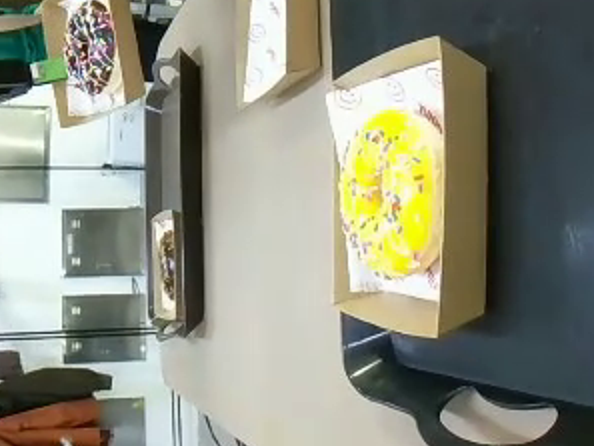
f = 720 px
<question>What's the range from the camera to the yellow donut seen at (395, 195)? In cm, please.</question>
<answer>I'd estimate 38.3 centimeters.</answer>
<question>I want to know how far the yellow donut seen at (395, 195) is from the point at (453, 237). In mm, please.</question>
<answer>Around 52 millimeters, point to point.</answer>
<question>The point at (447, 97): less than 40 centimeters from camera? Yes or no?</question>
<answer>Yes</answer>
